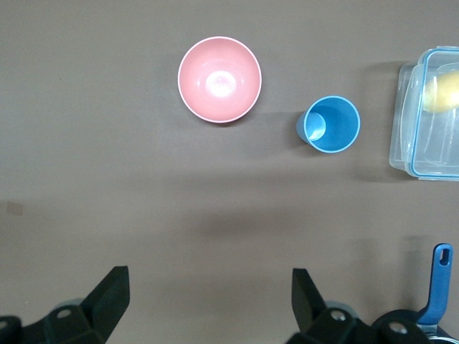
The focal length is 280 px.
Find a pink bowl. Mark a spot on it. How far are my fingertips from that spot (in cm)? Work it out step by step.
Where the fingertips would meet: pixel (213, 274), depth: about 16.4 cm
Pink bowl: pixel (219, 71), depth: about 48.1 cm
Ahead = object depth - fingertip depth = 48.1 - 16.4 = 31.7 cm
Right of the fingertips: about -1.0 cm
Down from the fingertips: about -23.7 cm
Straight-line distance = sqrt(ahead^2 + right^2 + down^2) = sqrt(31.7^2 + (-1.0)^2 + (-23.7)^2) = 39.6 cm
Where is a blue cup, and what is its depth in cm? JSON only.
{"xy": [328, 125], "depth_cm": 49.4}
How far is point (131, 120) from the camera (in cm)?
50.4
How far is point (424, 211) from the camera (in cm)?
53.1
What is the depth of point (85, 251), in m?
0.536
